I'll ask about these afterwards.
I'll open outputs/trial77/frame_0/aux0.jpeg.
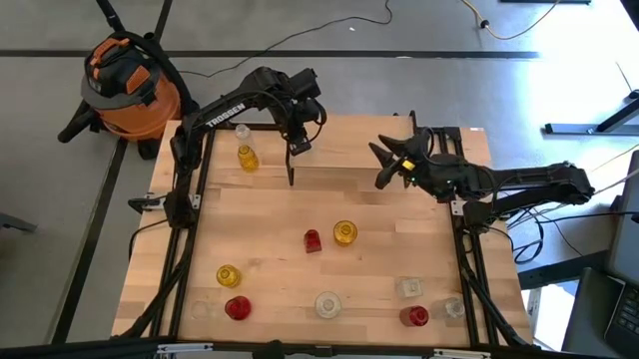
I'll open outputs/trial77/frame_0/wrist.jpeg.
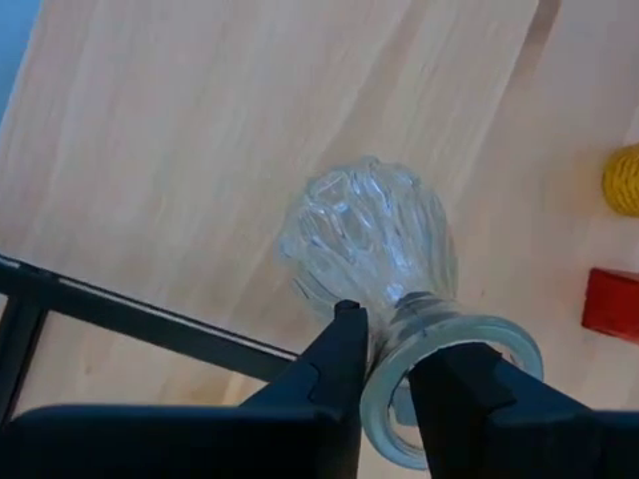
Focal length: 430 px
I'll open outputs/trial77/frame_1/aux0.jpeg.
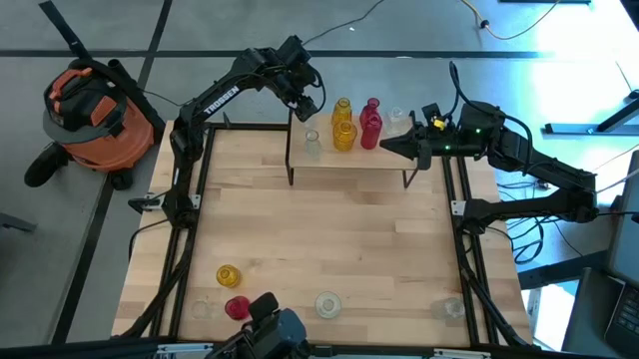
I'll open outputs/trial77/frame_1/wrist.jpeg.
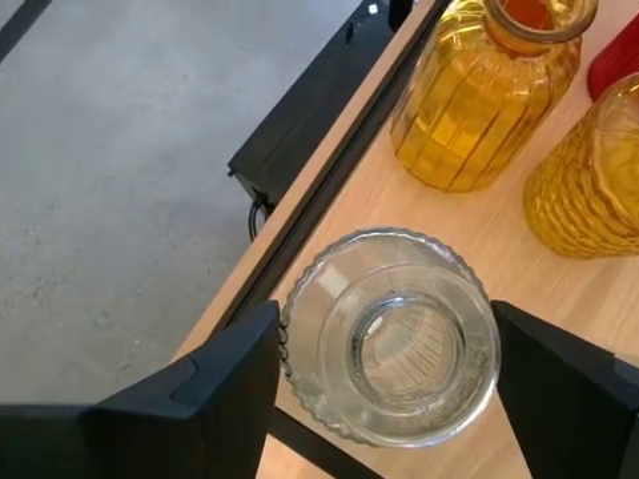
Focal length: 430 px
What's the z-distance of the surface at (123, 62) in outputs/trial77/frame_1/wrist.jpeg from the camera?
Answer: 133.4cm
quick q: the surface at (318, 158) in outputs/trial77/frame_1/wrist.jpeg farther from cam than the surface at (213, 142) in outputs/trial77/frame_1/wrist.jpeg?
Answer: No
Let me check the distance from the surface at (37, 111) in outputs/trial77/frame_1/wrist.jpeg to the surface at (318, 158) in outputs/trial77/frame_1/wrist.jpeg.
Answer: 129.2cm
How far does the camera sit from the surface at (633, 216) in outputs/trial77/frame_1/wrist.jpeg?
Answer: 15.2cm
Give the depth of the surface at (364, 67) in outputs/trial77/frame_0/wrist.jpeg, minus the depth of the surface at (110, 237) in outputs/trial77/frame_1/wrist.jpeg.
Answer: -103.5cm
